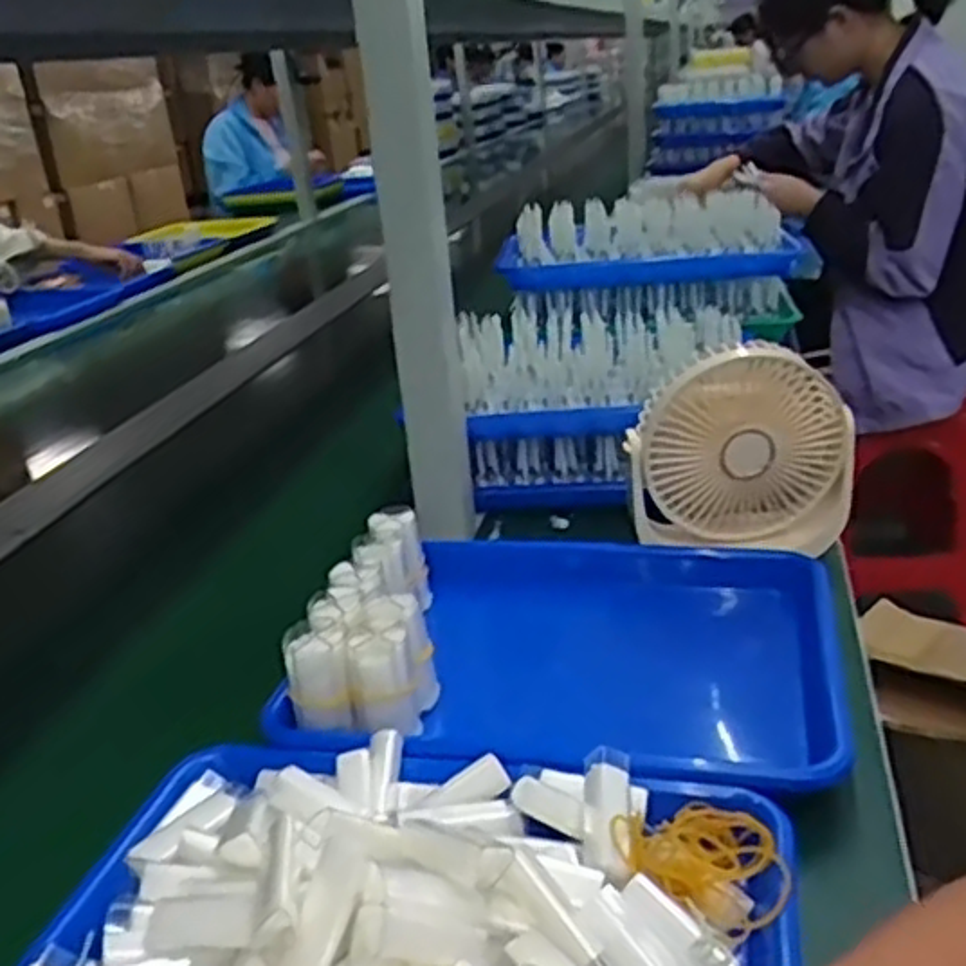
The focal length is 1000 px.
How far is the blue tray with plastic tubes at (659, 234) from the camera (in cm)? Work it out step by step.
Endpoints: (498, 259), (810, 244)
Real size ~ 34.6 cm
Size in the image = sqrt((810 - 498)**2 + (259 - 244)**2) = 312 px
Distance from the camera = focal length * real size / size in the image = 1000 * 34.6 / 312 = 110.9 cm
